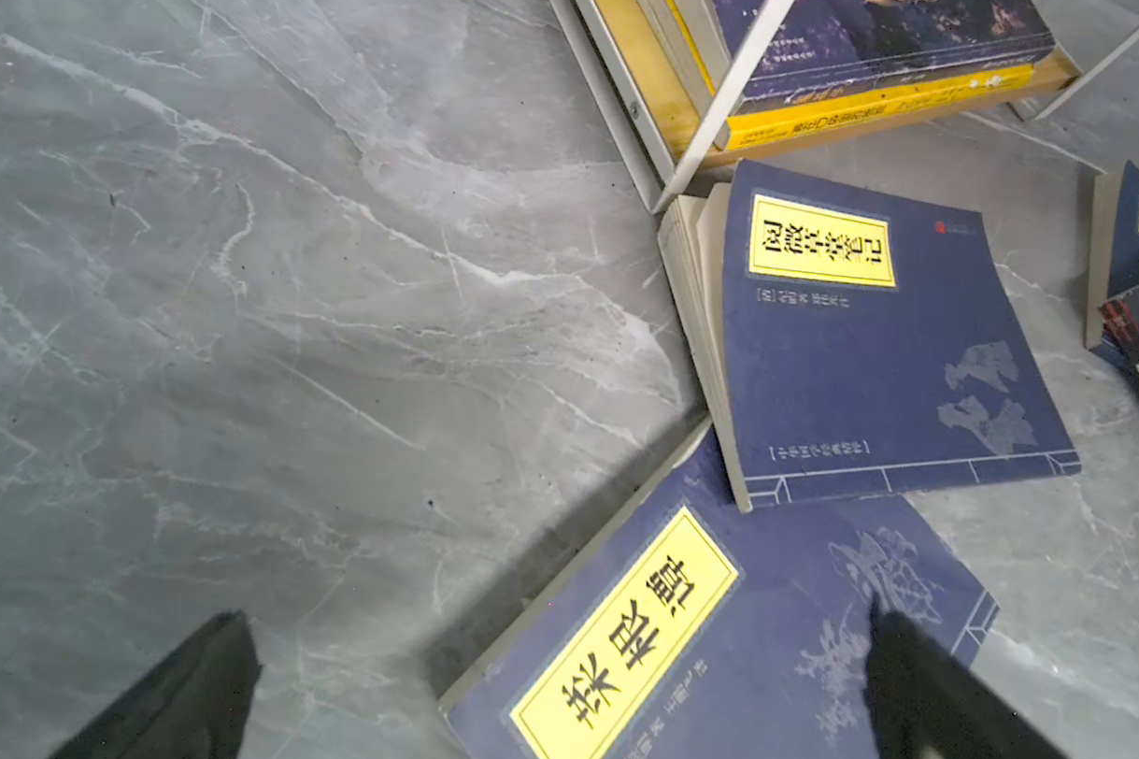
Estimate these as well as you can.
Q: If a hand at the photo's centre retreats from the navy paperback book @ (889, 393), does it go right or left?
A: left
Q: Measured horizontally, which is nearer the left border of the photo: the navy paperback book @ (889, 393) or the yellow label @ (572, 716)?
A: the yellow label
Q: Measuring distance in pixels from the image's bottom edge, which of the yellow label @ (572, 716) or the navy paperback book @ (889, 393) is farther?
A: the navy paperback book
